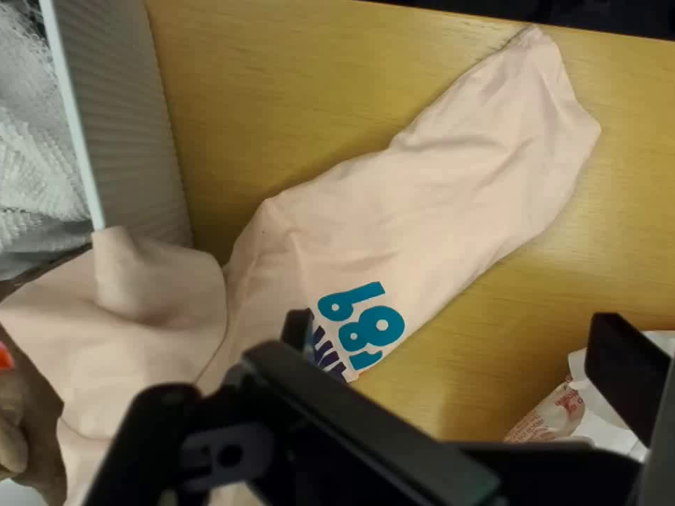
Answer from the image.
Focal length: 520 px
Q: Could you check if the spot at (383, 81) is closer to the camera than 300 millimeters?
A: no
Q: What's the distance to the spot at (453, 210) from the camera position in mm?
A: 359 millimeters
Q: What's the distance from my viewpoint to the spot at (650, 195) in mm?
A: 383 millimeters
